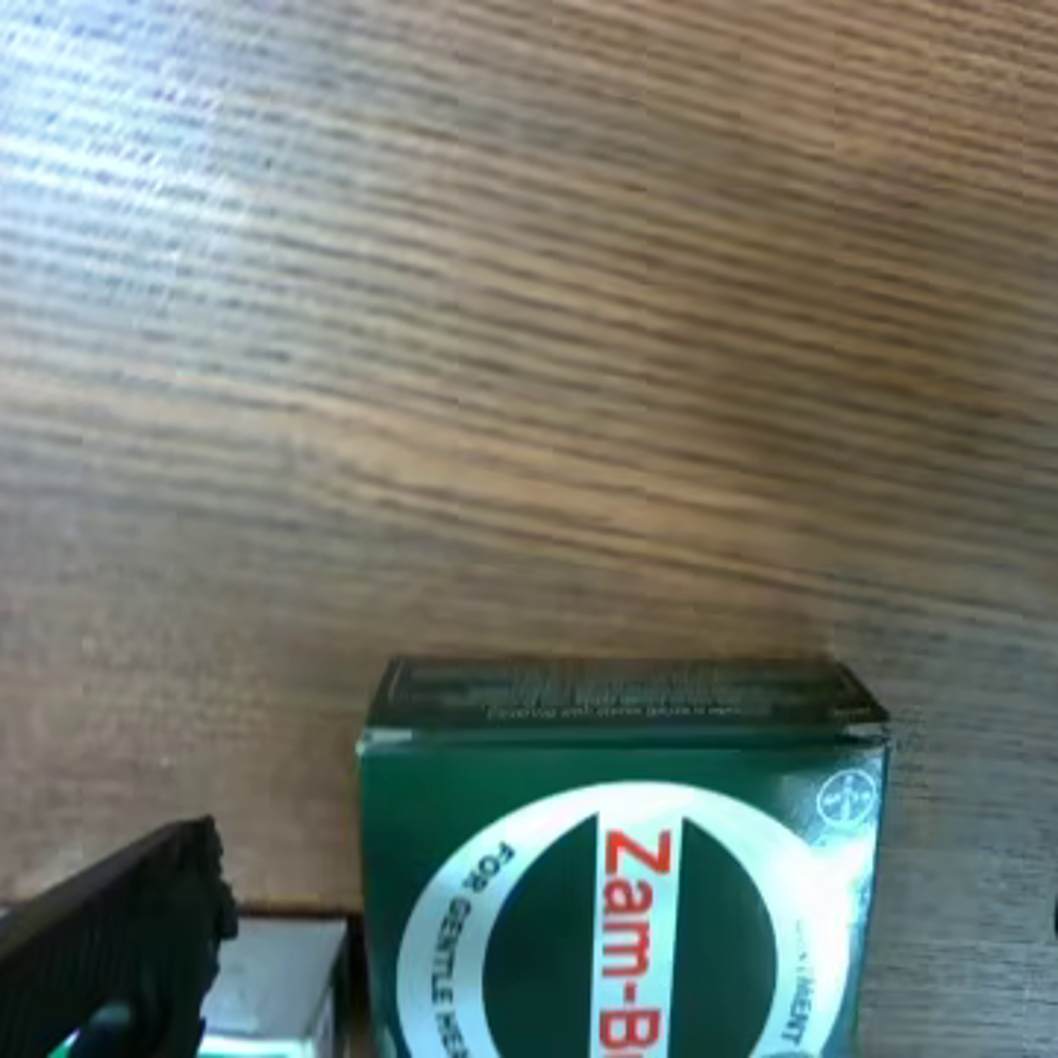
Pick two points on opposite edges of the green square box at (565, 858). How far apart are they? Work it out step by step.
Real size ≈ 6.0 cm
Endpoints: (365, 858), (874, 858)
Size in the image = 874 - 365 = 509 px
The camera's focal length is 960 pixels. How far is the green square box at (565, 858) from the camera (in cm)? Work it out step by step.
Depth = focal length × real size / size in the image = 960 × 6.0 / 509 = 11.3 cm
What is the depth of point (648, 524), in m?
0.130
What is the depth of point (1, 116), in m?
0.111
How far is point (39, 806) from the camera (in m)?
0.130
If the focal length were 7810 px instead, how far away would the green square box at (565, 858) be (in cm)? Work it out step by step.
Depth = focal length × real size / size in the image = 7810 × 6.0 / 509 = 92.1 cm
